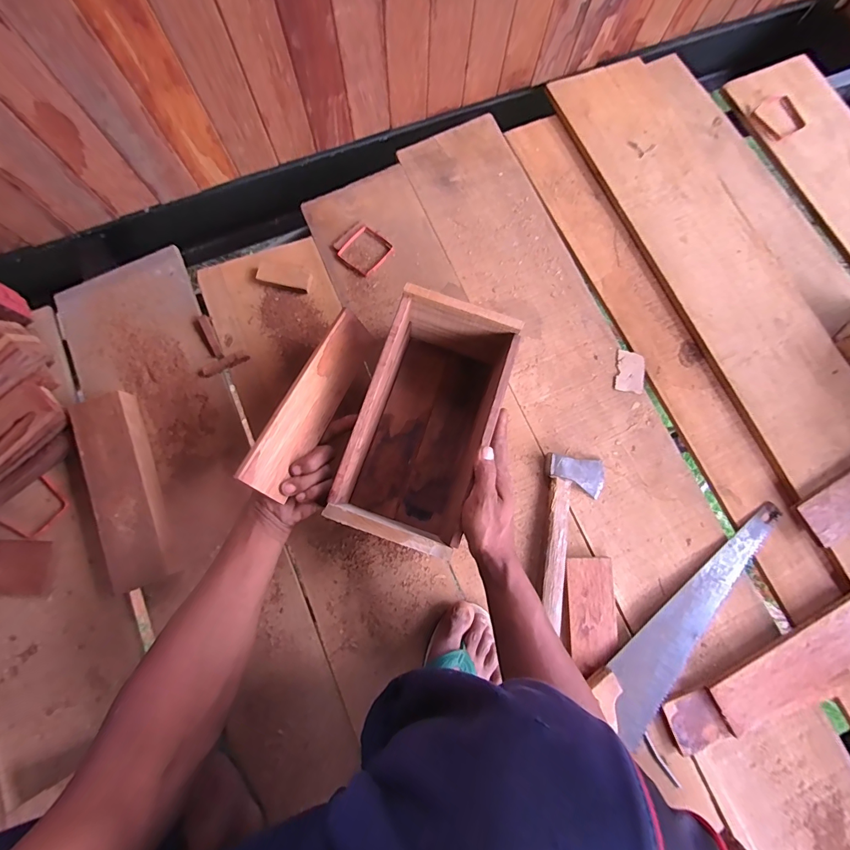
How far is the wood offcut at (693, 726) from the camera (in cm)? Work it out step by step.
Edge pixels: (679, 696), (705, 748)
True span ≈ 7.7 cm
Apparent span = √((705 − 679)² + (748 − 696)²) = 58 px
Focal length ≈ 390 px
Distance = focal length × true span / apparent span = 390 × 7.7 / 58 = 51.8 cm
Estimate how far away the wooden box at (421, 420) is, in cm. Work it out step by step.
Edge pixels: (470, 303), (388, 541)
True span ≈ 32.5 cm
Apparent span = √((470 − 388)² + (541 − 303)²) = 252 px
Distance = focal length × true span / apparent span = 390 × 32.5 / 252 = 50.3 cm
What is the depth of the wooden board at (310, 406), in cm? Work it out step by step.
Edge pixels: (359, 321), (256, 491)
True span ≈ 24.6 cm
Apparent span = √((359 − 256)² + (491 − 321)²) = 199 px
Distance = focal length × true span / apparent span = 390 × 24.6 / 199 = 48.2 cm
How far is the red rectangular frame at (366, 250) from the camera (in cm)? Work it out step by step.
Edge pixels: (344, 234), (380, 265)
True span ≈ 7.7 cm
Apparent span = √((380 − 344)² + (265 − 234)²) = 48 px
Distance = focal length × true span / apparent span = 390 × 7.7 / 48 = 62.6 cm
